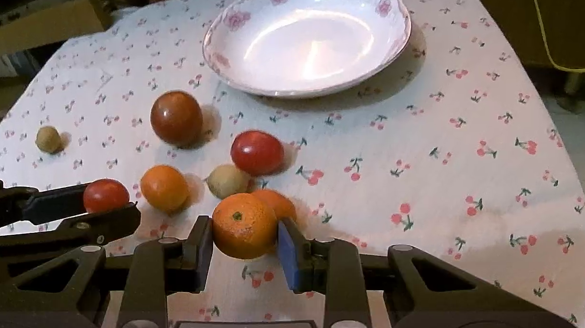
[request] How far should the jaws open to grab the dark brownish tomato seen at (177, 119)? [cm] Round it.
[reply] 4
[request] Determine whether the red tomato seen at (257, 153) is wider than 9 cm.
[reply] No
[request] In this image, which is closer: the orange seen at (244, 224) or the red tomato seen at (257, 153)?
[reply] orange
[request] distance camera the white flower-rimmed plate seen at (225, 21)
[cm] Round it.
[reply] 33
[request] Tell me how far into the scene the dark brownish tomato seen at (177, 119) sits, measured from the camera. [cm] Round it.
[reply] 26
